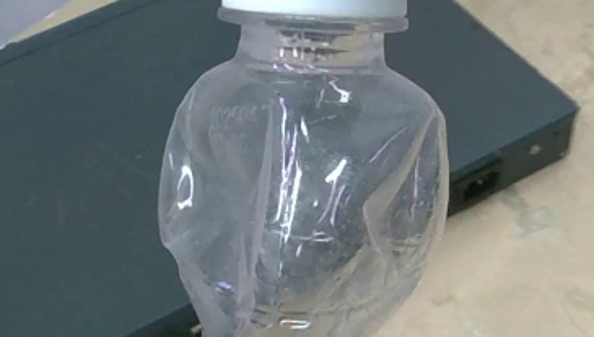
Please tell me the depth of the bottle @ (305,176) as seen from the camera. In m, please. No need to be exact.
About 0.11 m.
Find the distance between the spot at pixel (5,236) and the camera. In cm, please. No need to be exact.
About 42 cm.
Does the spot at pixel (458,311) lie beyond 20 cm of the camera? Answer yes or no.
Yes.
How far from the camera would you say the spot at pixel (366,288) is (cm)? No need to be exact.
11 cm.
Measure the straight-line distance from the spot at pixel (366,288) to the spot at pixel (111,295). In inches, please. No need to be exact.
I'd say 11 in.
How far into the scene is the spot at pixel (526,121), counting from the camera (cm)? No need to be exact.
Somewhere near 41 cm.
